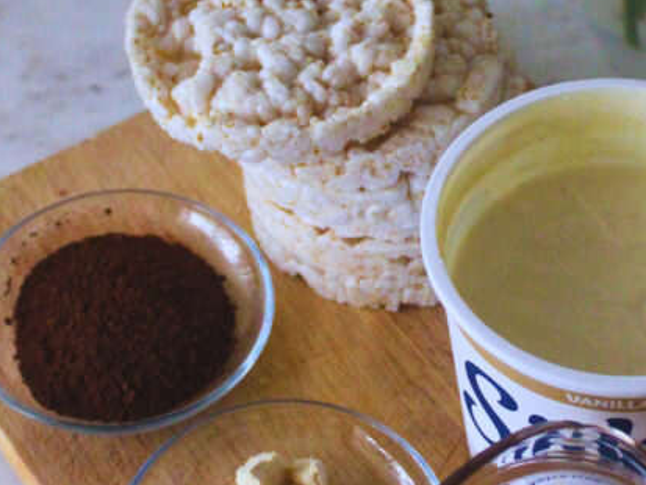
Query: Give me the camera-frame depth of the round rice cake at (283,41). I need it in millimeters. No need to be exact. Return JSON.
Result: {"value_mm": 642}
